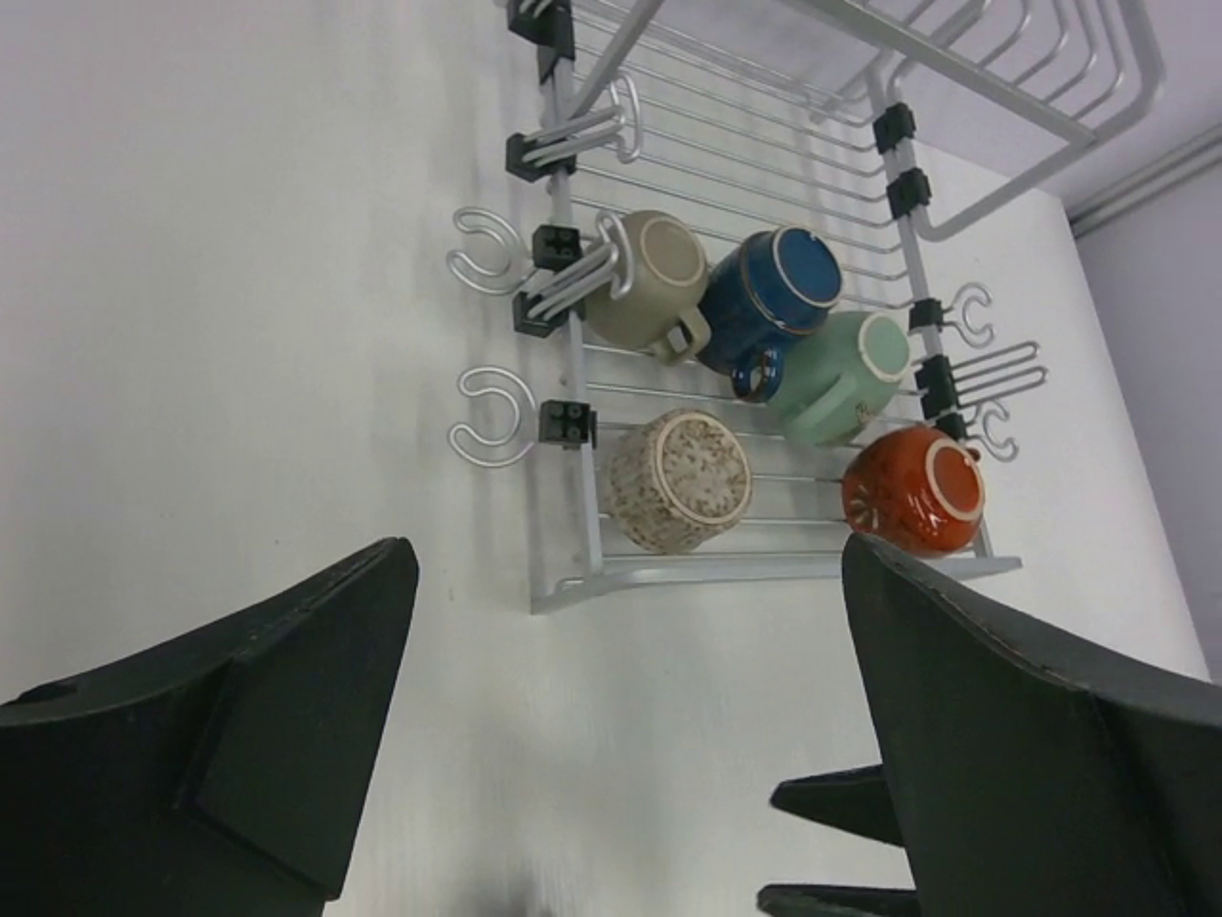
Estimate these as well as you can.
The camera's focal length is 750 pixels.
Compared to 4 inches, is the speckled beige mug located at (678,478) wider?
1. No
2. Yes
1. No
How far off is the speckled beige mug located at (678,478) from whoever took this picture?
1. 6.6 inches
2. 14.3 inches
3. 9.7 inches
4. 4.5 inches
2. 14.3 inches
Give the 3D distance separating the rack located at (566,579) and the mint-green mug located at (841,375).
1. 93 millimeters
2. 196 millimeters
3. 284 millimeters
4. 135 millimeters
2. 196 millimeters
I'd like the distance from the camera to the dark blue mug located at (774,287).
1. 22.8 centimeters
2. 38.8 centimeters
2. 38.8 centimeters
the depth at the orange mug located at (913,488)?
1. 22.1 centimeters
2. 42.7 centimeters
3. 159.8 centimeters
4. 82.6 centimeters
2. 42.7 centimeters
